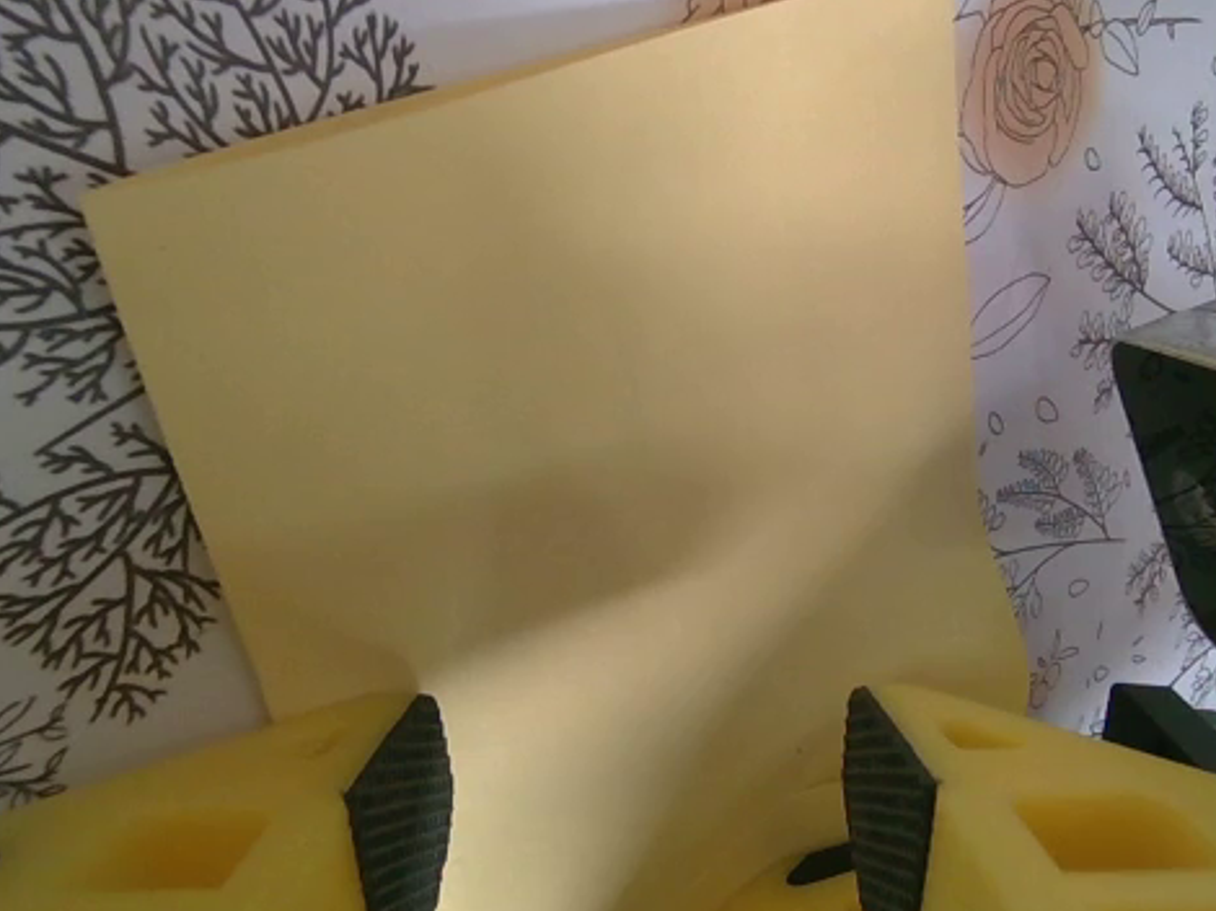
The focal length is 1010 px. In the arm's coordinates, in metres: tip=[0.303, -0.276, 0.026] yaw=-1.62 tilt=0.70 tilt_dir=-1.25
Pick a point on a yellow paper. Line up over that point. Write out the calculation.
Yellow paper: pixel (557, 379)
Where the gripper would land: (569, 679)
Offset right in the picture ~ -0.002 m
Offset up in the picture ~ 0.032 m
Picture right, in the arm's axes = (cos(yaw), sin(yaw)) = (cos(-1.62), sin(-1.62)) = (-0.049, -0.999)
Picture up, in the arm's axes = (-sin(yaw), cos(yaw)) = (0.999, -0.049)
Move = offset right * picture right + offset up * picture up = -0.002 * (-0.049, -0.999) + 0.032 * (0.999, -0.049) = (0.032, 0.000) m
Goal = tip + move = (0.303, -0.276) + (0.032, 0.000) = (0.335, -0.276) m
Distance to move = sqrt(0.032**2 + 0.000**2) = 0.032 m
Already lined up (within 0.02 m)? 0.032 >= 0.02, so no
